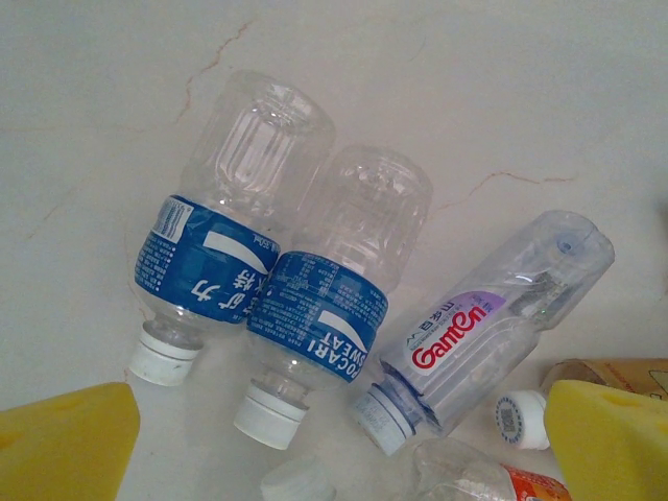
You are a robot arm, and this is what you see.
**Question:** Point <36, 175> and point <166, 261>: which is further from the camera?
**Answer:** Point <36, 175> is farther.

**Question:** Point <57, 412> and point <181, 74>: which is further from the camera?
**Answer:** Point <181, 74> is farther.

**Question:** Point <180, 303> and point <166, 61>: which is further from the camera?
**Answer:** Point <166, 61> is farther.

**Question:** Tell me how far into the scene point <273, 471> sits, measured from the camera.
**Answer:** I'd estimate 206mm.

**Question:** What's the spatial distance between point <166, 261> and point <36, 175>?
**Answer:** ~124mm

